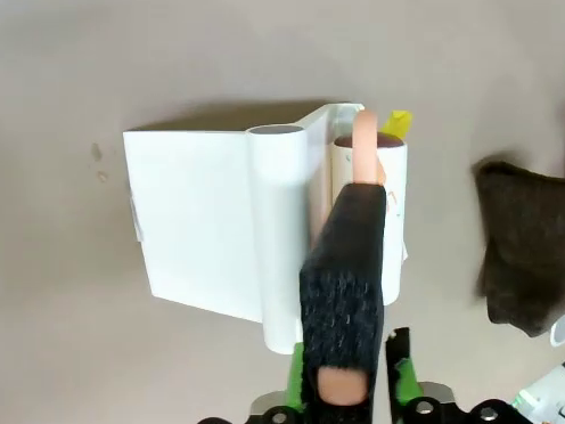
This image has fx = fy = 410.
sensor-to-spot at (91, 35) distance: 193 mm
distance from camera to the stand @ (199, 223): 209 mm
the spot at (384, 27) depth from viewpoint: 253 mm
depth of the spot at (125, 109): 213 mm
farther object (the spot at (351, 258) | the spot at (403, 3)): the spot at (403, 3)
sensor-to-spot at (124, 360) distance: 259 mm
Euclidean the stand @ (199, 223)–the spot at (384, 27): 175 mm
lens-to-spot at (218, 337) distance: 281 mm
